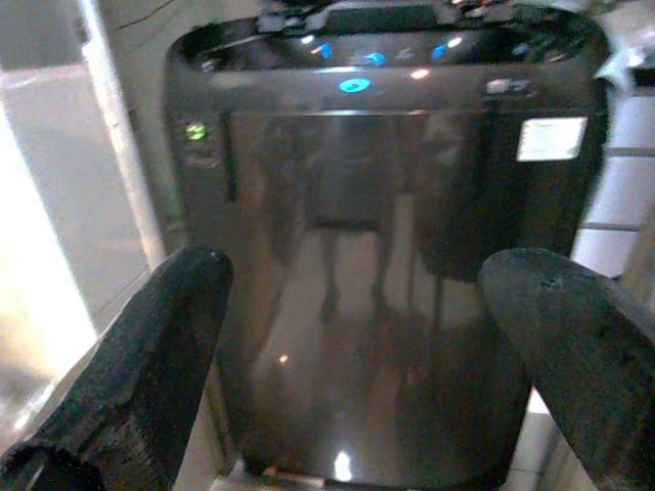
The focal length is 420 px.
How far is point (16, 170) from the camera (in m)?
0.433
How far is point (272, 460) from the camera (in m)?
0.835
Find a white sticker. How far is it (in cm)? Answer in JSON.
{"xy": [552, 138], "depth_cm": 44.7}
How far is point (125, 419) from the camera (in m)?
0.057
